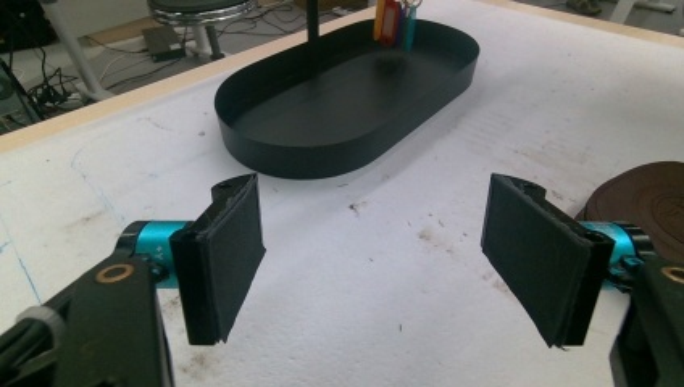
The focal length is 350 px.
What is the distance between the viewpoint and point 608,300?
0.619 ft

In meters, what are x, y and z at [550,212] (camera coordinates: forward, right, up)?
(0.082, 0.049, -0.004)

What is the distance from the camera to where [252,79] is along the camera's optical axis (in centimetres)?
33.2

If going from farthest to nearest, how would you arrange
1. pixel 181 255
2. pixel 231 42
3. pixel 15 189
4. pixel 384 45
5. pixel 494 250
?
1. pixel 231 42
2. pixel 384 45
3. pixel 15 189
4. pixel 494 250
5. pixel 181 255

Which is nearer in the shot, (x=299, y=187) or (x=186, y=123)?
(x=299, y=187)

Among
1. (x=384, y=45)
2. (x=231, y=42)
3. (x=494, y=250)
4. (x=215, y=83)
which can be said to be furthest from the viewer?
(x=231, y=42)

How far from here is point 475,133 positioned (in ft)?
0.993

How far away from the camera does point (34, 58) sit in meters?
1.841

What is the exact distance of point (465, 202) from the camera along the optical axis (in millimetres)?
242

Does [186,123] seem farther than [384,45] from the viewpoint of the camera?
No

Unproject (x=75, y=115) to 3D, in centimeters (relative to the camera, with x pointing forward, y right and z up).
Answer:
(34.8, -26.8, 7.9)

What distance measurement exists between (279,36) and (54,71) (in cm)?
115.1

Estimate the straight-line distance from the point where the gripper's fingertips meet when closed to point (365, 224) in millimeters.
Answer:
115

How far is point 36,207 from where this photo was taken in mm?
240

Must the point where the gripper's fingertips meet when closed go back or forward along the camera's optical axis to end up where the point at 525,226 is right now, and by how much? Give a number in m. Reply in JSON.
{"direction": "back", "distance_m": 0.024}

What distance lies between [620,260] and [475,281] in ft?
0.417

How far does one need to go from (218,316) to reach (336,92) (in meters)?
0.304

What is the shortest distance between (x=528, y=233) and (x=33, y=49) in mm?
2606

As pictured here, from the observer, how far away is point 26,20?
70.83 inches

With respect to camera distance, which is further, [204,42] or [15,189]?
[204,42]

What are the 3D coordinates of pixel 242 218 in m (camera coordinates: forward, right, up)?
(0.090, -0.026, -0.006)

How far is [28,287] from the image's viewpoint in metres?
0.195

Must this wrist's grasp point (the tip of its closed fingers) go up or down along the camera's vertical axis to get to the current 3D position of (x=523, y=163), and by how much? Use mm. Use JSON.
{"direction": "up", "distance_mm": 31}

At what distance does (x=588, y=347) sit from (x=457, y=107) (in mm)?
227

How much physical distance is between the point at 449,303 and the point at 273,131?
199 mm

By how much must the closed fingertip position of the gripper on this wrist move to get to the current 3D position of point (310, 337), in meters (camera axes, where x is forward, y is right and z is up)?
(0.062, -0.026, -0.065)

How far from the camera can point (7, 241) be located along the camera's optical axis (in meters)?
0.219
